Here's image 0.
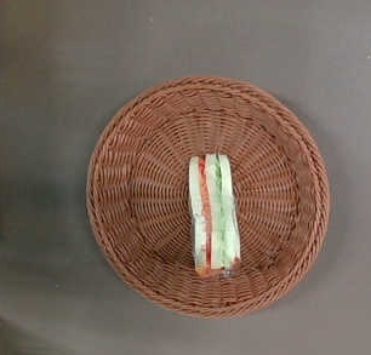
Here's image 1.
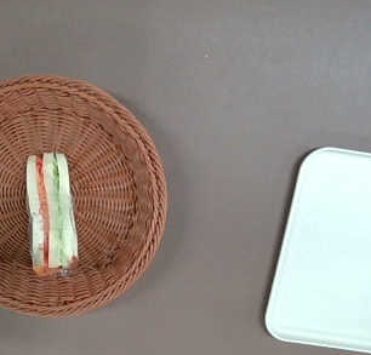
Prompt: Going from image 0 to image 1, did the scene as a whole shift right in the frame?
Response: No

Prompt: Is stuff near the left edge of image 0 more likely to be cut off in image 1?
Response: Yes

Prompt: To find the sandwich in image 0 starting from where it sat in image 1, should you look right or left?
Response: Right

